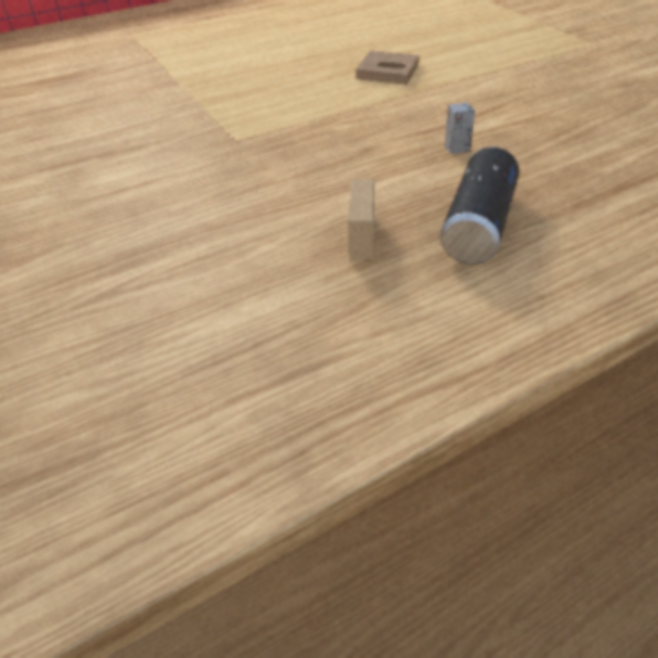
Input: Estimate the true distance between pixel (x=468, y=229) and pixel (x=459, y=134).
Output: Approx. 21.1 centimeters
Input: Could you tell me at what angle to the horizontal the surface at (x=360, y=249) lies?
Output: Approx. 90 deg
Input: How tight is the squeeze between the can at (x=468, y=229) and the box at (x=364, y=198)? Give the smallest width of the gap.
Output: Approx. 6.0 centimeters
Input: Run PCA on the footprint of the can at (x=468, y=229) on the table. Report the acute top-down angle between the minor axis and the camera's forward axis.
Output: Approx. 70 deg
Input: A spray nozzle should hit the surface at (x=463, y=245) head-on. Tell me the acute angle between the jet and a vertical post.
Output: Approx. 90 deg
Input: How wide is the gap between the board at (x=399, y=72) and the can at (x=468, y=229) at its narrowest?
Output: Approx. 27.5 centimeters
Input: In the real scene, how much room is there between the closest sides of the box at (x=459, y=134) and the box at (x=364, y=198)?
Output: Approx. 15.5 centimeters
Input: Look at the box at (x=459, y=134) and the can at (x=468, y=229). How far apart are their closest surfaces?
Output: Approx. 7.5 centimeters
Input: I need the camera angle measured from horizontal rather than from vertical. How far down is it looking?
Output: Approx. 43 deg
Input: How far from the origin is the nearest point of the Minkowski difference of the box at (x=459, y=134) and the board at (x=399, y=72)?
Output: Approx. 18.0 centimeters
